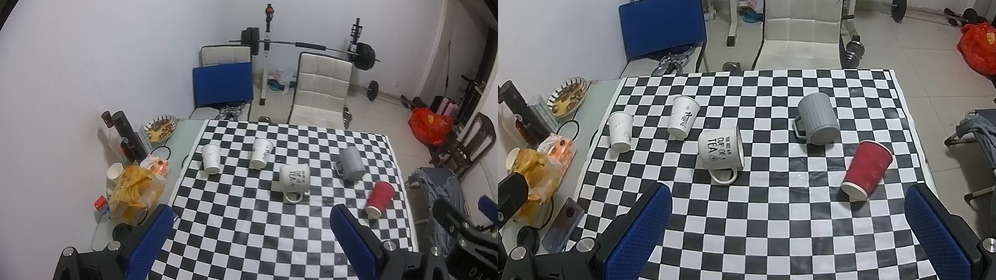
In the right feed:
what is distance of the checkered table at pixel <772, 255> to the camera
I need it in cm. 49.2 cm.
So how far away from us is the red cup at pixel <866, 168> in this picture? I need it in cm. 55.2 cm.
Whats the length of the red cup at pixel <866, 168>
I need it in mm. 133 mm.
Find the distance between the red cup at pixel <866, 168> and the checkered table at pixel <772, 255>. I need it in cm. 25.8 cm.
